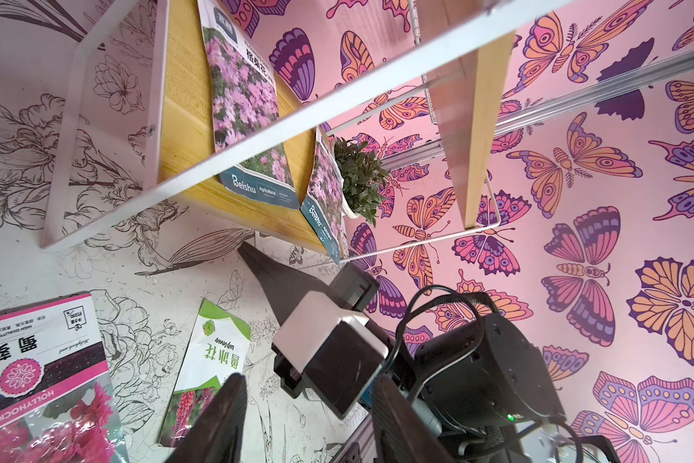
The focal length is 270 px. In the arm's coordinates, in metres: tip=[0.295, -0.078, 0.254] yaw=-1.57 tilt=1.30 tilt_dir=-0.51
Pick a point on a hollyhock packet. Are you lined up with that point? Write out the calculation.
Hollyhock packet: at (29, 414)
Spot straight below the gripper: (25, 397)
Error right in the image ≈ 0.007 m
Error up in the image ≈ -0.010 m
Image right, in the arm's axes = (cos(yaw), sin(yaw)) = (cos(-1.57), sin(-1.57)) = (0.001, -1.000)
Image up, in the arm's axes = (-sin(yaw), cos(yaw)) = (1.000, 0.001)
Move = error right * image right + error up * image up = 0.007 * (0.001, -1.000) + (-0.010) * (1.000, 0.001) = (-0.010, -0.007) m
New position = tip + move = (0.295, -0.078) + (-0.010, -0.007) = (0.285, -0.085) m
Distance to move = sqrt((-0.010)^2 + (-0.007)^2) = 0.012 m
Lined up (within 0.02 m)? 0.012 < 0.02, so yes
